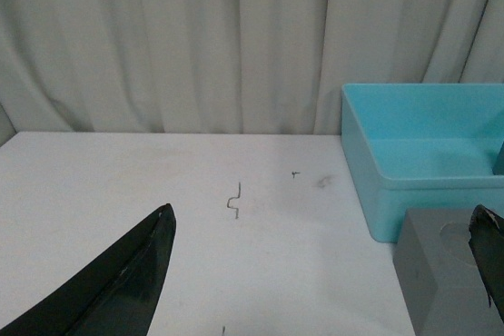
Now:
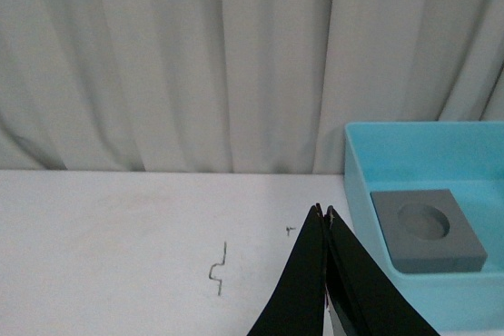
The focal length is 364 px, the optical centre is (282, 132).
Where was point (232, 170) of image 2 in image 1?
[242, 130]
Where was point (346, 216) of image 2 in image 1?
[344, 166]
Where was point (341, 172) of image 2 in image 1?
[339, 133]
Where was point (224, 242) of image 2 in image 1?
[239, 182]
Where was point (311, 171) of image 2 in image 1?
[312, 131]
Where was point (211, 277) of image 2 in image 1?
[228, 206]
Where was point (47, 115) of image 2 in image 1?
[84, 77]
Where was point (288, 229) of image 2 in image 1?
[293, 173]
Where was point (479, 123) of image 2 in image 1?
[457, 83]
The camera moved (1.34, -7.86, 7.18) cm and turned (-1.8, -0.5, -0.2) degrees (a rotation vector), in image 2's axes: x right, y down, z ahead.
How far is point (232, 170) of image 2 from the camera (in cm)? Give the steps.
Same point in image 1: (242, 130)
Lens distortion: small
Corrected for the turn = (242, 130) rotated by (1.8, 0.5, 0.2) degrees = (245, 118)
Parallax in y = 118 − 170 = -52 px
Pixels from centre = 118 − 132 = -14 px
Depth = (focal length × move down − pixels from centre × move ahead) / parallax = (364 × (-7.86) − (-14) × 7.18) / (-52) = (-2861.04 − (-100.52)) / (-52) = -2760.52 / (-52) = 53.1 cm
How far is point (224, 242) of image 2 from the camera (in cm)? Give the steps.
Same point in image 1: (239, 182)
Lens distortion: small
Corrected for the turn = (239, 182) rotated by (1.8, 0.5, 0.2) degrees = (242, 170)
Parallax in y = 170 − 242 = -72 px
Pixels from centre = 170 − 132 = 38 px
Depth = (focal length × move down − pixels from centre × move ahead) / parallax = (364 × (-7.86) − 38 × 7.18) / (-72) = (-2861.04 − 272.84) / (-72) = -3133.88 / (-72) = 43.5 cm
